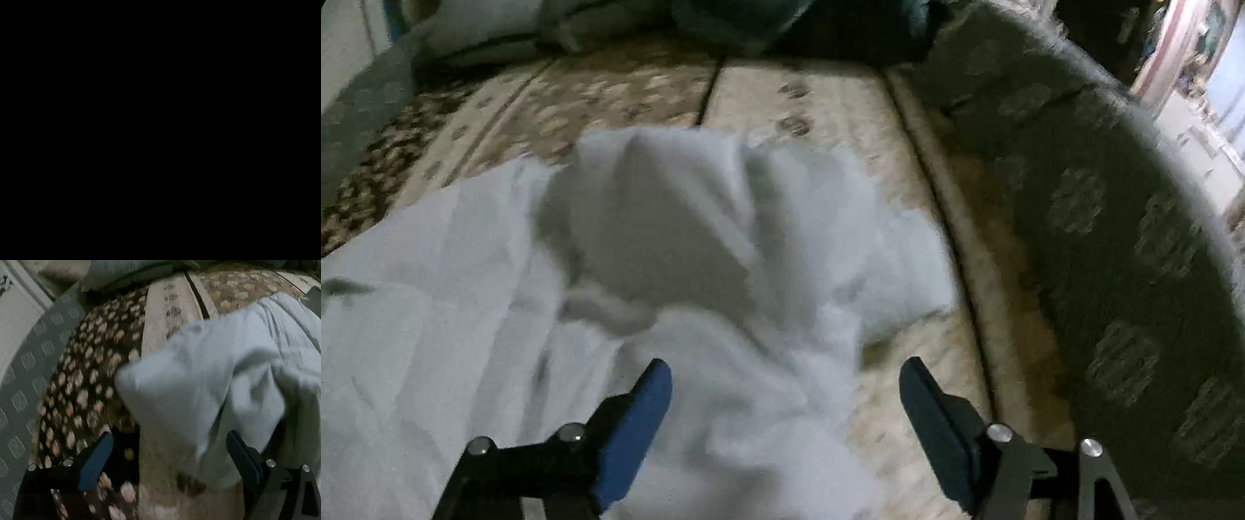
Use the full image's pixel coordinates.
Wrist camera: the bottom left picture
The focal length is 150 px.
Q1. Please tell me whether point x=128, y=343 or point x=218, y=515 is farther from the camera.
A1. point x=128, y=343

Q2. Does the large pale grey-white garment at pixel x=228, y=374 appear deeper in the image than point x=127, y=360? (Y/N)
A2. N

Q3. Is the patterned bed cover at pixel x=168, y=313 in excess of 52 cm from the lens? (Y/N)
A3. N

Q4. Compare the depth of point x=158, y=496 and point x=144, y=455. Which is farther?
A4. point x=144, y=455

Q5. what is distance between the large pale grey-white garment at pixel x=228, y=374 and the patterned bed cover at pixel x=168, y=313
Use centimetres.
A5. 33.1 cm

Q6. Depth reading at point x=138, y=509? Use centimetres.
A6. 17.4 cm

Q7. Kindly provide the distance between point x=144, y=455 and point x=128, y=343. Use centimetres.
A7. 28.8 cm

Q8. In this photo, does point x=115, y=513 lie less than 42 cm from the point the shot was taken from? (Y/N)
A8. Y

